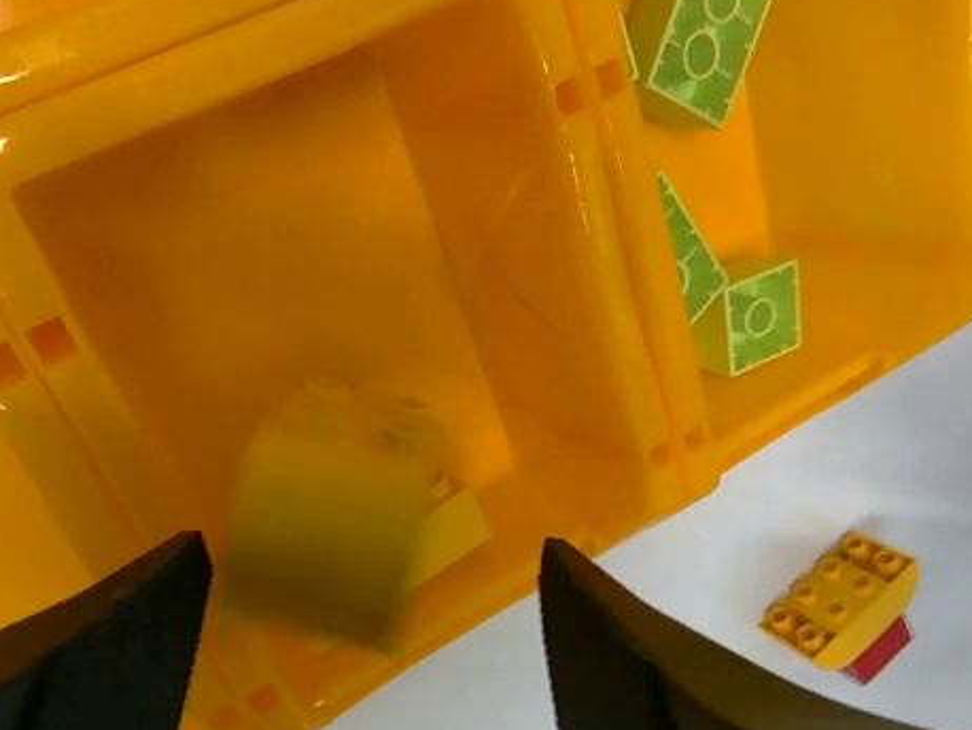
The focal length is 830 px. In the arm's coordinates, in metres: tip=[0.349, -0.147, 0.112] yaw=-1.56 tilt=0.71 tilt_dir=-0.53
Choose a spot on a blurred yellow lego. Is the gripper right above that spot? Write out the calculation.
Blurred yellow lego: pixel (342, 512)
Where the gripper would land: (336, 516)
Gap right in the image ≈ 0.002 m
Gap up in the image ≈ 0.001 m
Image right, in the arm's axes = (cos(yaw), sin(yaw)) = (cos(-1.56), sin(-1.56)) = (0.011, -1.000)
Image up, in the arm's axes = (-sin(yaw), cos(yaw)) = (1.000, 0.011)
Move = gap right × image right + gap up × image up = 0.002 × (0.011, -1.000) + 0.001 × (1.000, 0.011) = (0.001, -0.002) m
Target = tip + move = (0.349, -0.147) + (0.001, -0.002) = (0.350, -0.149) m
Length of the move = √(0.001² + (-0.002)²) = 0.002 m
Lined up (within 0.02 m)? 0.002 < 0.02, so yes
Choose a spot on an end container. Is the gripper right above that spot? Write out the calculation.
End container: pixel (915, 151)
Where the gripper would land: (336, 516)
Gap right in the image ≈ 0.181 m
Gap up in the image ≈ 0.075 m
Image right, in the arm's axes = (cos(yaw), sin(yaw)) = (cos(-1.56), sin(-1.56)) = (0.011, -1.000)
Image up, in the arm's axes = (-sin(yaw), cos(yaw)) = (1.000, 0.011)
Move = gap right × image right + gap up × image up = 0.181 × (0.011, -1.000) + 0.075 × (1.000, 0.011) = (0.077, -0.180) m
Target = tip + move = (0.349, -0.147) + (0.077, -0.180) = (0.426, -0.327) m
Length of the move = √(0.077² + (-0.180)²) = 0.196 m
Lined up (within 0.02 m)? 0.196 ≥ 0.02, so no
